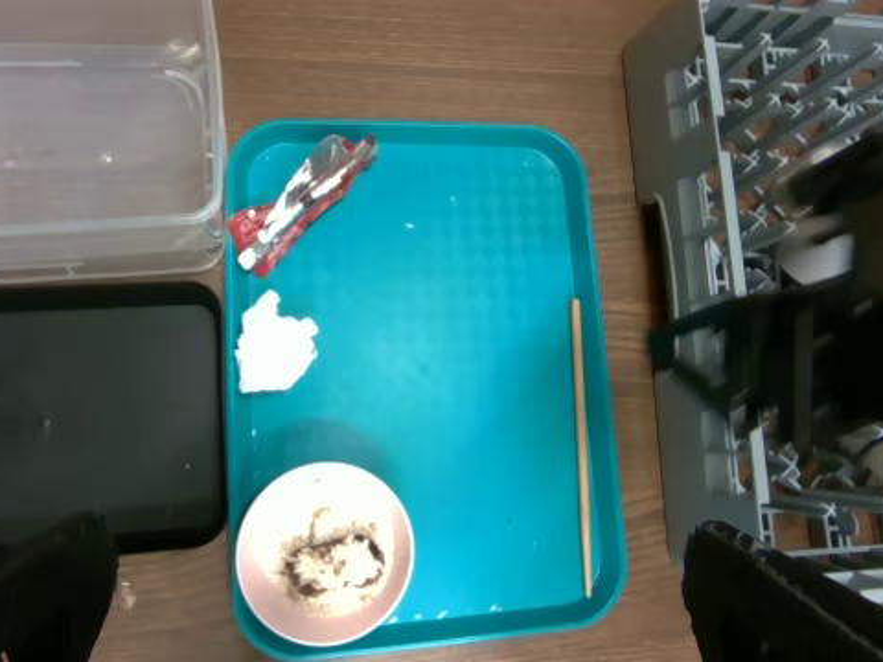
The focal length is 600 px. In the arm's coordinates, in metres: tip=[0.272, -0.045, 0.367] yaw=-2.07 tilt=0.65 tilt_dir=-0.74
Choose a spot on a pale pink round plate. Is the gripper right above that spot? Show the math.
Pale pink round plate: pixel (333, 486)
Spot straight below the gripper: (316, 463)
Gap right in the image ≈ 0.013 m
Gap up in the image ≈ -0.018 m
Image right, in the arm's axes = (cos(yaw), sin(yaw)) = (cos(-2.07), sin(-2.07)) = (-0.479, -0.878)
Image up, in the arm's axes = (-sin(yaw), cos(yaw)) = (0.878, -0.479)
Move = gap right × image right + gap up × image up = 0.013 × (-0.479, -0.878) + (-0.018) × (0.878, -0.479) = (-0.022, -0.003) m
Target = tip + move = (0.272, -0.045) + (-0.022, -0.003) = (0.250, -0.048) m
Distance to move = √((-0.022)² + (-0.003)²) = 0.022 m
Lined up (within 0.02 m)? 0.022 ≥ 0.02, so no
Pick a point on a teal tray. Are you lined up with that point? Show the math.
Teal tray: pixel (435, 274)
Spot straight below the gripper: (316, 463)
Gap right in the image ≈ 0.094 m
Gap up in the image ≈ 0.151 m
Image right, in the arm's axes = (cos(yaw), sin(yaw)) = (cos(-2.07), sin(-2.07)) = (-0.479, -0.878)
Image up, in the arm's axes = (-sin(yaw), cos(yaw)) = (0.878, -0.479)
Move = gap right × image right + gap up × image up = 0.094 × (-0.479, -0.878) + 0.151 × (0.878, -0.479) = (0.088, -0.155) m
Target = tip + move = (0.272, -0.045) + (0.088, -0.155) = (0.360, -0.200) m
Distance to move = √(0.088² + (-0.155)²) = 0.178 m
Lined up (within 0.02 m)? 0.178 ≥ 0.02, so no
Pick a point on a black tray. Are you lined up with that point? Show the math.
Black tray: pixel (19, 403)
Spot straight below the gripper: (316, 463)
Gap right in the image ≈ -0.214 m
Gap up in the image ≈ 0.040 m
Image right, in the arm's axes = (cos(yaw), sin(yaw)) = (cos(-2.07), sin(-2.07)) = (-0.479, -0.878)
Image up, in the arm's axes = (-sin(yaw), cos(yaw)) = (0.878, -0.479)
Move = gap right × image right + gap up × image up = -0.214 × (-0.479, -0.878) + 0.040 × (0.878, -0.479) = (0.138, 0.169) m
Target = tip + move = (0.272, -0.045) + (0.138, 0.169) = (0.410, 0.124) m
Distance to move = √(0.138² + 0.169²) = 0.218 m
Lined up (within 0.02 m)? 0.218 ≥ 0.02, so no
